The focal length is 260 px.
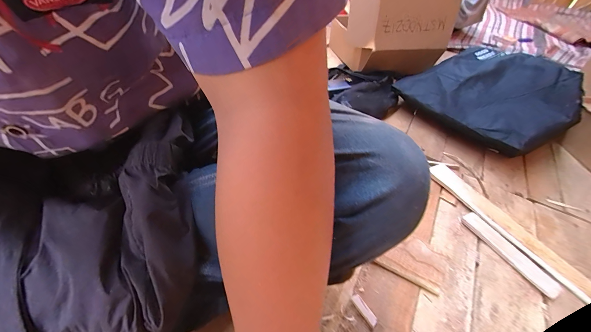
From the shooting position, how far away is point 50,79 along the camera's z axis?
0.148 meters

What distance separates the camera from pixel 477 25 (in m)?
1.238

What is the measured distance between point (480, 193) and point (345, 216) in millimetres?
454

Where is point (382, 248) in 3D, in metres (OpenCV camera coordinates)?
(0.065, 0.062, 0.196)

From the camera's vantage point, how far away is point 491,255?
1.389ft

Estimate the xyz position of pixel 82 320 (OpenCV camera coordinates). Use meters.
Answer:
(-0.160, 0.116, 0.196)

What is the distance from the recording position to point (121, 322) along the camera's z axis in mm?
198

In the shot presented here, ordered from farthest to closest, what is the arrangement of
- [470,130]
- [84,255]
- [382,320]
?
[470,130] → [382,320] → [84,255]

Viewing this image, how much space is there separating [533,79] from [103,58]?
29.44 inches

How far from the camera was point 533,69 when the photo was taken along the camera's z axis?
55.2cm

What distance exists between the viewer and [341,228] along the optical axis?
0.615 feet

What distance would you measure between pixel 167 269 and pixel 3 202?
146 millimetres

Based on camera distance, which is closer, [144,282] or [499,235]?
[144,282]

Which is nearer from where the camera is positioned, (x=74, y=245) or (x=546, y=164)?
(x=74, y=245)

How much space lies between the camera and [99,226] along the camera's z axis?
0.207 metres

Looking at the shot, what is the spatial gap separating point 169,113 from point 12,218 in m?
0.146

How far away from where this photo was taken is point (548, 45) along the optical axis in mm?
1044

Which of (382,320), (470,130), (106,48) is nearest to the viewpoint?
(106,48)

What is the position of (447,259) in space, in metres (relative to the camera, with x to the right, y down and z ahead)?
(0.242, 0.149, 0.413)

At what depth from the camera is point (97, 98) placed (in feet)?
0.609

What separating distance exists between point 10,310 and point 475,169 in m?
0.707

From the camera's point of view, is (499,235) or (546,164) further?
(546,164)

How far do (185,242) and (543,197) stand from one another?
664mm
